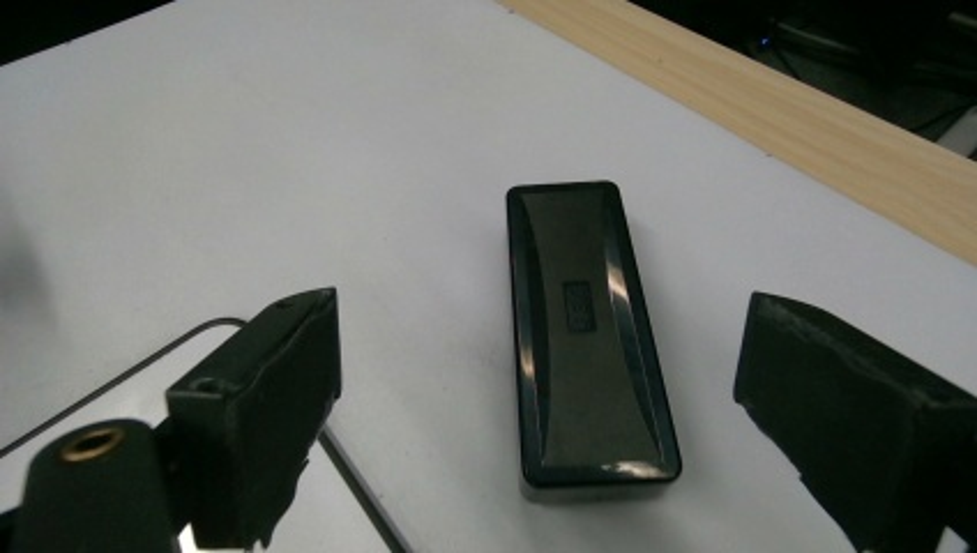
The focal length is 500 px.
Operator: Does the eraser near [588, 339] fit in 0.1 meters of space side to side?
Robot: Yes.
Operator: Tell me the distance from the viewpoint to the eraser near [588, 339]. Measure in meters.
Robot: 0.175
